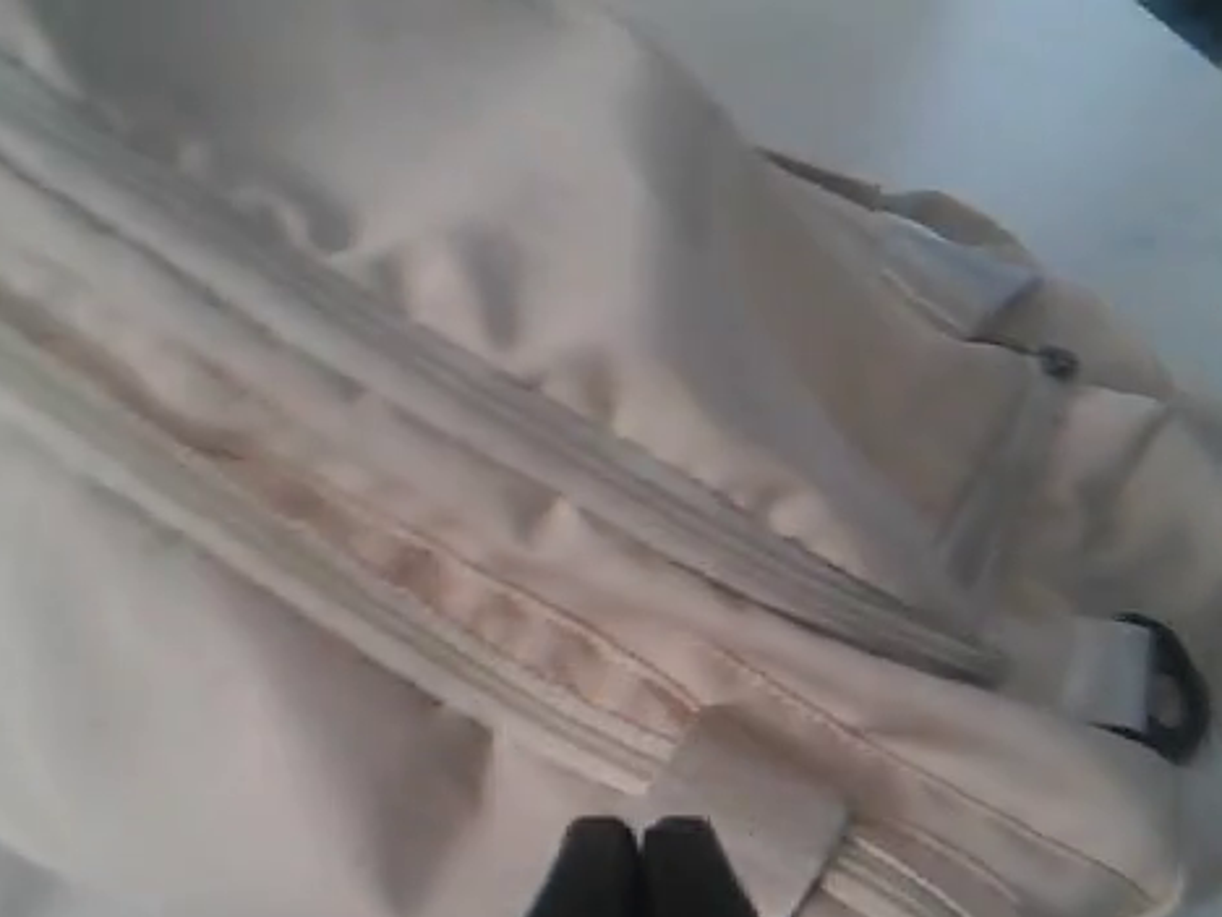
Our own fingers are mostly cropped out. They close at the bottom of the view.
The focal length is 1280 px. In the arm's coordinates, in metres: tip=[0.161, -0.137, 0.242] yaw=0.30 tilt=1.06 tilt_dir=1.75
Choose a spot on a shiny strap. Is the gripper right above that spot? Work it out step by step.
Shiny strap: pixel (771, 811)
Going straight down, the gripper lands: below the picture
Gap right in the picture: about 0.049 m
Gap up in the picture: about 0.072 m
Picture right, in the arm's axes = (cos(yaw), sin(yaw)) = (cos(0.30), sin(0.30)) = (0.955, 0.296)
Picture up, in the arm's axes = (-sin(yaw), cos(yaw)) = (-0.296, 0.955)
Move = gap right * picture right + gap up * picture up = 0.049 * (0.955, 0.296) + 0.072 * (-0.296, 0.955) = (0.025, 0.083) m
New position = tip + move = (0.161, -0.137) + (0.025, 0.083) = (0.186, -0.054) m
Length of the move = sqrt(0.025^2 + 0.083^2) = 0.087 m
Lined up (within 0.02 m)? 0.087 >= 0.02, so no
